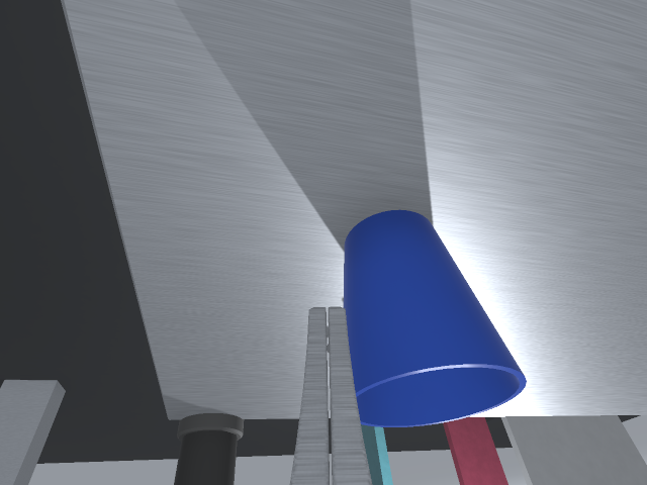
Operator: i need the depth for the cup at (419, 328)
Robot: Looks like 156 mm.
Operator: Is the spot at pixel (432, 237) less than 300 mm out from the lens? Return a boolean.
Robot: true
Operator: What is the depth value of the spot at pixel (140, 89)?
Robot: It's roughly 155 mm from the lens.
Operator: distance from camera to the spot at pixel (290, 318)?
Robot: Approximately 310 mm.
Operator: The cup at (419, 328) to the spot at pixel (346, 188), how far?
Robot: Just about 90 mm.
Operator: What's the 3D distance the spot at pixel (290, 318) to the spot at pixel (432, 237)?
Robot: Straight line: 155 mm.
Operator: Please report the distance between the lens and the spot at pixel (318, 44).
Robot: Roughly 147 mm from the viewpoint.
